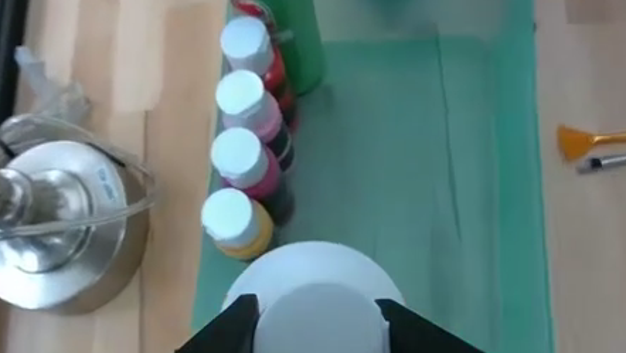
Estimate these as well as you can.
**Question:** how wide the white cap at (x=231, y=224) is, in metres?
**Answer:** 0.026m

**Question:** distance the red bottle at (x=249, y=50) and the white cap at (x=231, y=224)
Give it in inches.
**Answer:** 3.8in

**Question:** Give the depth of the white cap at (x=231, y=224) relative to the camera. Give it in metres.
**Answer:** 0.231m

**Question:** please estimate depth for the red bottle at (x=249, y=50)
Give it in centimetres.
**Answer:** 24.8cm

